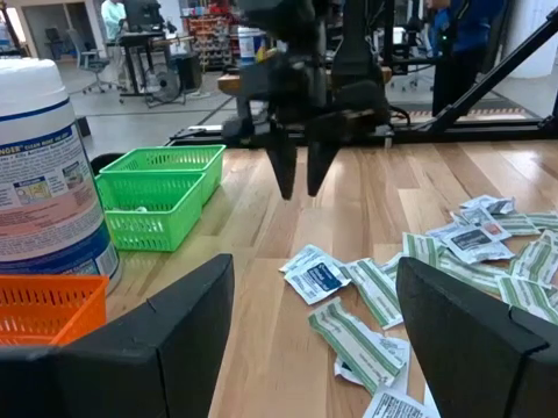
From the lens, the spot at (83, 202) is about 330 mm away.
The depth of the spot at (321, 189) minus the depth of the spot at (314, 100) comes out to 170 mm.
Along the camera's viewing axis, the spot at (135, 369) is 49 mm out.
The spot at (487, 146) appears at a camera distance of 680 mm.
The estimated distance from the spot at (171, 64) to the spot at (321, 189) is 4610 mm.
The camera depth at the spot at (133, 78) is 4700 mm.
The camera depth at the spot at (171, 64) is 4610 mm.
